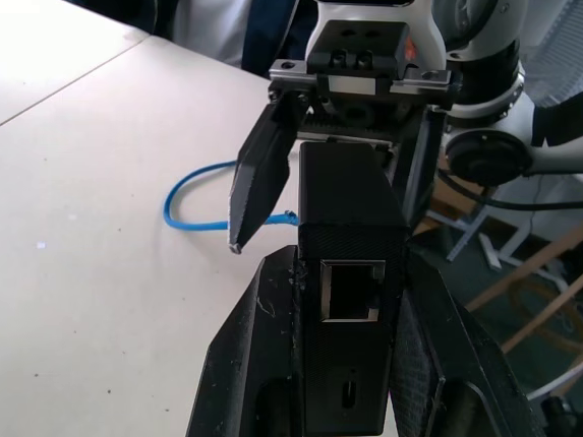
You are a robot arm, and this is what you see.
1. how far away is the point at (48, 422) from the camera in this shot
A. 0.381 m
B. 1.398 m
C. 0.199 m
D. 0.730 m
C
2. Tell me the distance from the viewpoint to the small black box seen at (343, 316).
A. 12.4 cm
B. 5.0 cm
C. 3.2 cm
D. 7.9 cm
D
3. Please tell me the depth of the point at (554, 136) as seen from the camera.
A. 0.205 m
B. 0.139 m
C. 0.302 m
C
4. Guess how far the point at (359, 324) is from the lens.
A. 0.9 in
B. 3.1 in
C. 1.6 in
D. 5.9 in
B
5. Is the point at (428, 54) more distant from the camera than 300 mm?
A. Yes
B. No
B
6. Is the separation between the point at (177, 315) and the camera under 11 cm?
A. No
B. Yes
A
